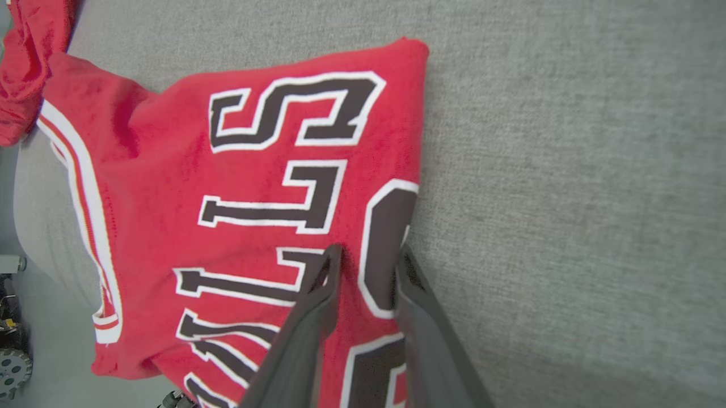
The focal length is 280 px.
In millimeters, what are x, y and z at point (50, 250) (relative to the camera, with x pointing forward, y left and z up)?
(242, 284, -22)

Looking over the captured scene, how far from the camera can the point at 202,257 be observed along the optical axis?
0.114 m

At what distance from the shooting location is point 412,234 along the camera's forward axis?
0.325 feet

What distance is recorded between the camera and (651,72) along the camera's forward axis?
7.1 centimetres

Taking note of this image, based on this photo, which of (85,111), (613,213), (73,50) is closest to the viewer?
(613,213)

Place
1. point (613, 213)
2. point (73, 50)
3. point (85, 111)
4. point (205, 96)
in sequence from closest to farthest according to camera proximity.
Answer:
point (613, 213) < point (205, 96) < point (85, 111) < point (73, 50)

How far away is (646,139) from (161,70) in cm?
23.5

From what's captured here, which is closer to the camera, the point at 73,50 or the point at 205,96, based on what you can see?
the point at 205,96

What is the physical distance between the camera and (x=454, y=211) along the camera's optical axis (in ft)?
0.303

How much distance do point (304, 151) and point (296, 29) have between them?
0.071 metres

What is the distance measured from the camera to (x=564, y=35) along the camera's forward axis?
0.081 m

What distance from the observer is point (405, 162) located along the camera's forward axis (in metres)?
0.085

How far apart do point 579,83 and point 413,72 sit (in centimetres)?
4.8

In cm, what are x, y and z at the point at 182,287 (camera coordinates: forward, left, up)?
(11.9, 7.7, -2.6)

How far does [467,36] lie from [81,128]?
18.1 cm

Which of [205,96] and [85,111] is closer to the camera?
[205,96]

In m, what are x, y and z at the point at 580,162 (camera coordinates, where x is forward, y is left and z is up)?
(0.078, -0.062, 0.018)

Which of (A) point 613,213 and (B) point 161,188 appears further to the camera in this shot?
(B) point 161,188

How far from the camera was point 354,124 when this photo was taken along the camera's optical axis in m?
0.088

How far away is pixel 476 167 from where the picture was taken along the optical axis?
8.9cm

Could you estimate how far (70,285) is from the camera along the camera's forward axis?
0.730 ft

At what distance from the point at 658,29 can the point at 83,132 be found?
22.9 cm

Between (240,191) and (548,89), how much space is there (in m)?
0.108
